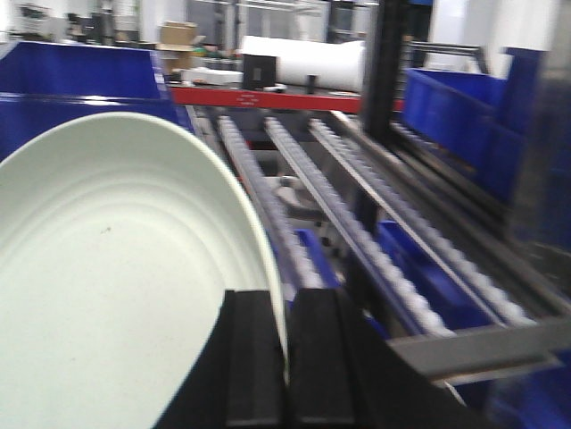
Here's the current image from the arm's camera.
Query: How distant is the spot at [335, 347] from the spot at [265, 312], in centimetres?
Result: Roughly 2.0 cm.
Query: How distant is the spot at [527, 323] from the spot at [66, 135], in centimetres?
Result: Roughly 64.3 cm.
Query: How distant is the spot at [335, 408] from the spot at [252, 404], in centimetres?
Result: Roughly 1.4 cm.
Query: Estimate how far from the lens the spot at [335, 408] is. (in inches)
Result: Roughly 3.0 in.
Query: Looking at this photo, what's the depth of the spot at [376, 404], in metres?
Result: Roughly 0.071 m.
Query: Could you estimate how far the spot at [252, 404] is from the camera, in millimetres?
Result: Roughly 76 mm.
